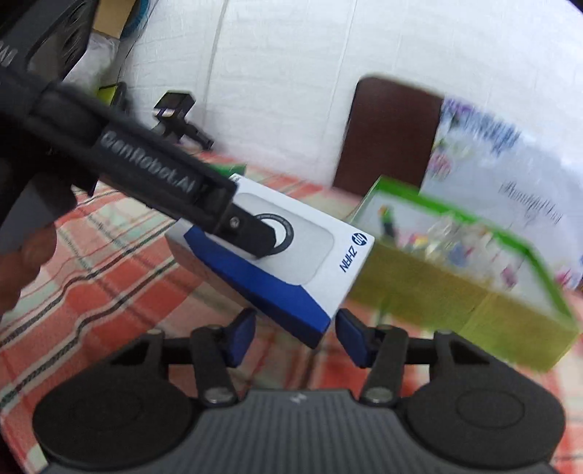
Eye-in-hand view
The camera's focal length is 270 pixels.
[request] Which object, the spot at (x=251, y=86) or the spot at (x=88, y=269), has more distance to the camera?
[reply] spot at (x=251, y=86)
[request] the camera and the spot at (x=505, y=208) more than 80 cm apart? (yes/no)
[reply] No.
[request] What is the Euclidean distance between the spot at (x=318, y=218) and the spot at (x=179, y=283) (cm)? Number only.
[reply] 13.6
[request] How far into the scene is the spot at (x=318, y=218), counting from the camera (cm)? Number only.
[reply] 14.2
[request] The spot at (x=142, y=280) closer than the spot at (x=351, y=161)? (yes/no)
[reply] Yes.
[request] From the camera, how far is the spot at (x=179, y=283) (cm)? Number only.
[reply] 20.8
